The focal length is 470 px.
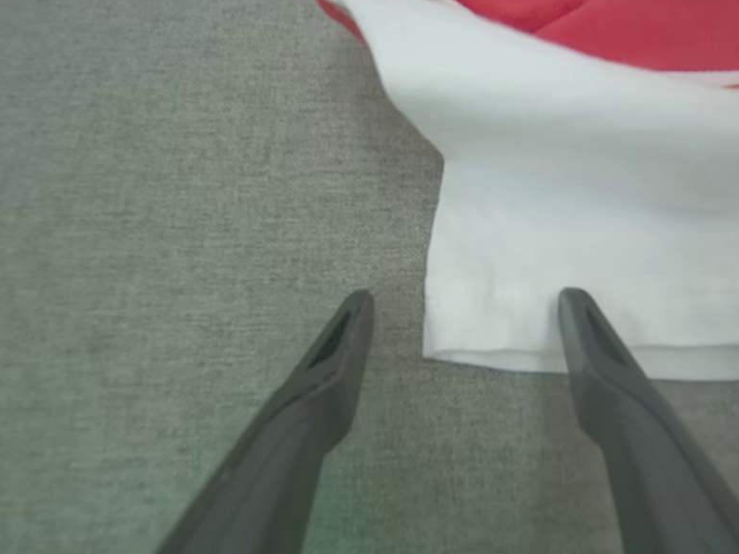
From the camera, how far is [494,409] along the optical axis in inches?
3.97

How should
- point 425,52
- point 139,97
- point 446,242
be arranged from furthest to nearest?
1. point 139,97
2. point 446,242
3. point 425,52

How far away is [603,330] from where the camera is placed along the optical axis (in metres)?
0.086

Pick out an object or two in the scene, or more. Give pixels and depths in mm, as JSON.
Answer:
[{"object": "white sleeve", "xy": [670, 214], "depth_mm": 103}]

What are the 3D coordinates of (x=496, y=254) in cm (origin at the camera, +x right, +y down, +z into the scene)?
(3.1, -0.6, 11.2)

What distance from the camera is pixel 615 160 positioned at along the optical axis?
0.097 meters

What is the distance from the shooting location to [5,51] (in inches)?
6.28

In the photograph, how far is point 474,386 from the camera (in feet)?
0.338

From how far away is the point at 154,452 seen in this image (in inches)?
4.16

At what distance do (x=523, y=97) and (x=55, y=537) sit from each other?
0.428 feet

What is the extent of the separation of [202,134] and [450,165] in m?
0.069

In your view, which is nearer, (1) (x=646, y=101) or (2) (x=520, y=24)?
(1) (x=646, y=101)

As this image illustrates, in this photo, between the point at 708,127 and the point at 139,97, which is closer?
the point at 708,127

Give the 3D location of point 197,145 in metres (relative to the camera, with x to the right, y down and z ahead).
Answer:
(-0.045, -0.035, 0.135)

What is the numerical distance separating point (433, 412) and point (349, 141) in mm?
76

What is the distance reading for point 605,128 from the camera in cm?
9.2

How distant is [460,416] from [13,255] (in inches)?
4.52

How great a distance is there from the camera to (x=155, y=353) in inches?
4.48
